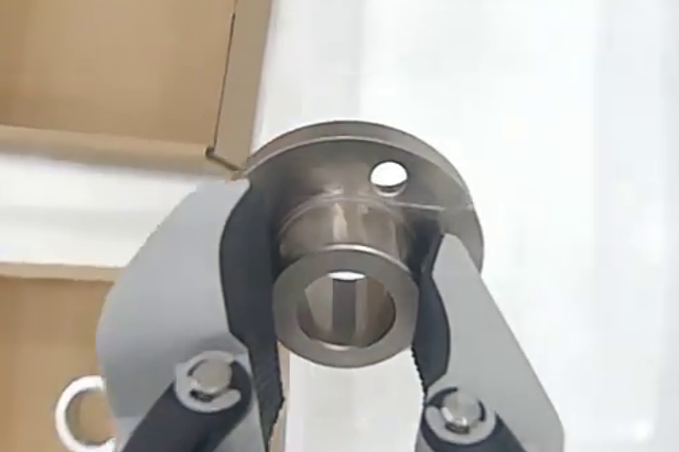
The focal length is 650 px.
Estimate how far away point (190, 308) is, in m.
0.10
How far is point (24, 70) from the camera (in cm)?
42.2
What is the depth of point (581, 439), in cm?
35.4
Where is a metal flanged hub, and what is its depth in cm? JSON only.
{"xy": [357, 194], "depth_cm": 12.1}
